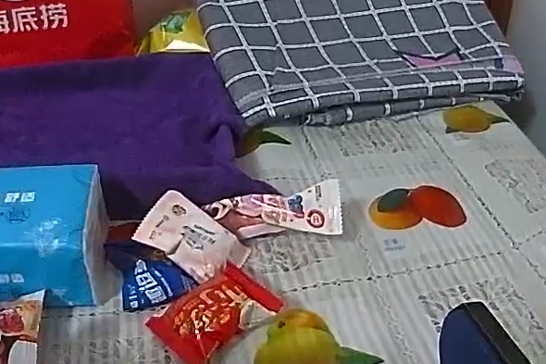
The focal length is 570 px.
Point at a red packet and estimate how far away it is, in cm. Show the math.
Position in the image: (214, 312)
Endpoints: (168, 347), (257, 283)
Size in pixels = sqrt((257 - 168)**2 + (347 - 283)**2) = 110 px
Physical size ~ 6.9 cm
Distance from the camera = focal length * physical size / size in pixels = 570 * 6.9 / 110 = 35.8 cm
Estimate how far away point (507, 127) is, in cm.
52.7
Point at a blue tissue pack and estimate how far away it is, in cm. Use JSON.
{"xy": [13, 232], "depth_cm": 34.4}
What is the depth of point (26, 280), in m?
0.35
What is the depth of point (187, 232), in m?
0.38
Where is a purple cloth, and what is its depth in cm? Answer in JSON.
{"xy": [157, 124], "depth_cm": 54.1}
